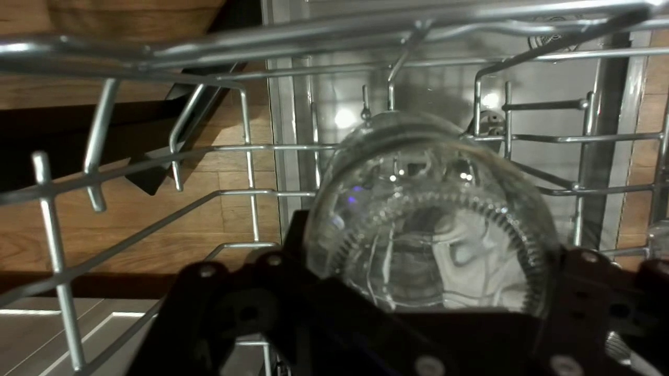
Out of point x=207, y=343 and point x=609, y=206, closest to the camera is point x=207, y=343.
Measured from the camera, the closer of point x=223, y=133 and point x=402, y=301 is point x=402, y=301.
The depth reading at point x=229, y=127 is 89.4 centimeters.
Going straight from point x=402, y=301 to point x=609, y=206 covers 67.0 centimeters.
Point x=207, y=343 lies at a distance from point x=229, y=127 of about 85.8 centimeters.
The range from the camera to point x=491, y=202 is 11.4 centimeters.
